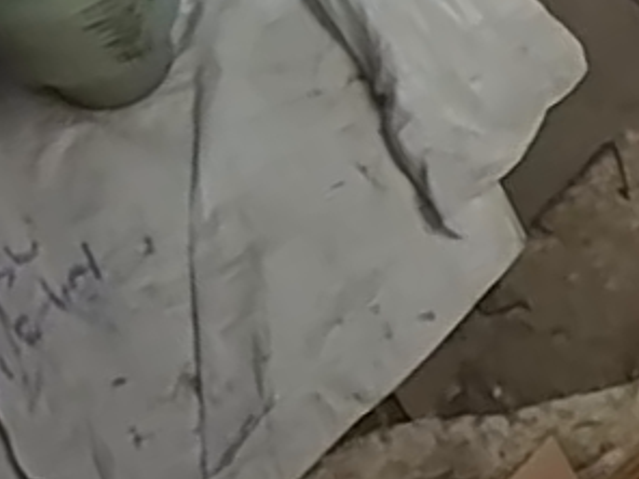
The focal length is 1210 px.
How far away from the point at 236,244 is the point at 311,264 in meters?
0.09

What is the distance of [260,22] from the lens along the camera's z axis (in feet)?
4.98

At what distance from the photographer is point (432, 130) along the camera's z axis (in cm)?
141.9

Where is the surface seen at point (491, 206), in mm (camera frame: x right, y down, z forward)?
(203, -39, 1422)

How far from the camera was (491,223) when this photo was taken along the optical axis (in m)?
1.42

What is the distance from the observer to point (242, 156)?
147.3cm

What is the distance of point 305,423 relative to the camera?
1.38m

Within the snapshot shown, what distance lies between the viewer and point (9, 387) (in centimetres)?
139.2

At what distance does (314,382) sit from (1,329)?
353mm

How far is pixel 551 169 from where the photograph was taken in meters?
1.44

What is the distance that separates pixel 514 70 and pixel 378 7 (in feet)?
0.60

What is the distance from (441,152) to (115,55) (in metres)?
0.39

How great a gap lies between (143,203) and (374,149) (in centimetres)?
27.9

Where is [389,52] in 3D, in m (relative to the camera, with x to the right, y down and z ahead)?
(0.083, -0.221, 1.429)

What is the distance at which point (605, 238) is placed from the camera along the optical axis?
1.43m

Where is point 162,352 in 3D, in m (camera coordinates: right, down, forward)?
(-0.173, 0.126, 1.410)

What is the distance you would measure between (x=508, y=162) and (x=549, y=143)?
0.06m

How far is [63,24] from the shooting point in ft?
4.15
